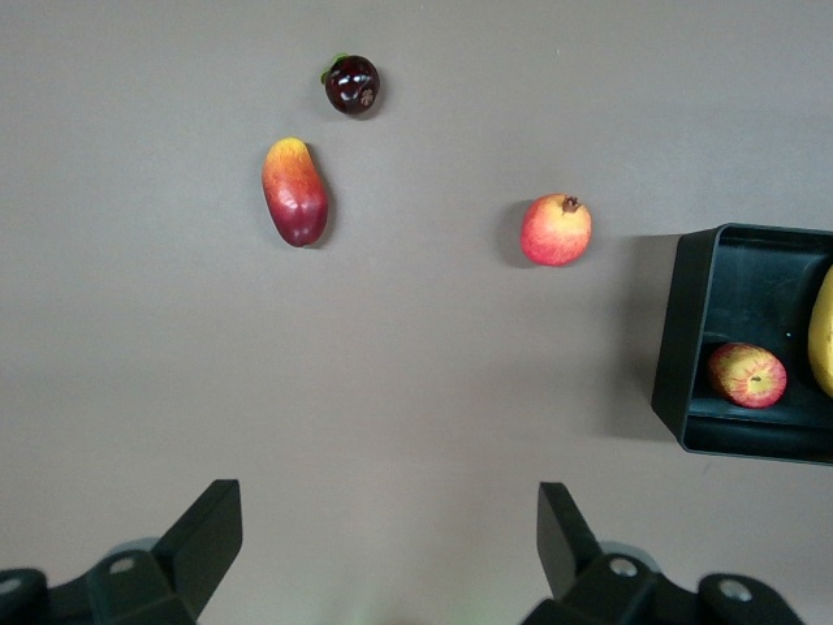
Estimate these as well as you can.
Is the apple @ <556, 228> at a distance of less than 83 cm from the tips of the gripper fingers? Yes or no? yes
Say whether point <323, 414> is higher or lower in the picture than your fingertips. higher
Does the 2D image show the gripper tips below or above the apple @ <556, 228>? below
